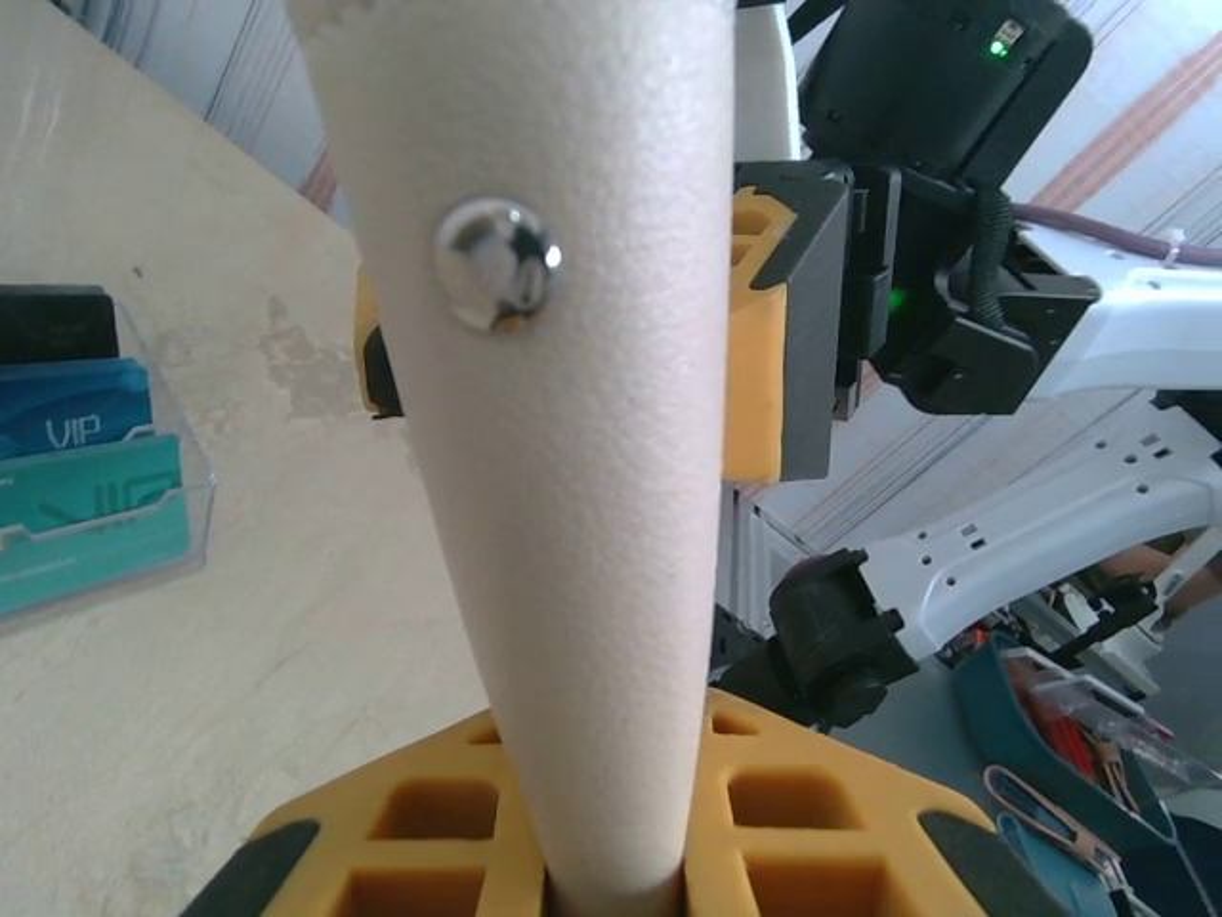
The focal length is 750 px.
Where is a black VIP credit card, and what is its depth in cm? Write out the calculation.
Position in the image: (48, 323)
Endpoints: (60, 285), (60, 360)
Size in pixels = 360 - 285 = 75 px
Physical size ≈ 3.3 cm
Depth = focal length × physical size / size in pixels = 750 × 3.3 / 75 = 33.0 cm
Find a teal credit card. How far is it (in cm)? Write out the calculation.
Position in the image: (90, 516)
Endpoints: (76, 450), (99, 584)
Size in pixels = √((99 - 76)² + (584 - 450)²) = 136 px
Physical size ≈ 5.8 cm
Depth = focal length × physical size / size in pixels = 750 × 5.8 / 136 = 32.0 cm
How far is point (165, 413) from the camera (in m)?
0.35
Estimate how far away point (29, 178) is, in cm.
45.9
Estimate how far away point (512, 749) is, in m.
0.06
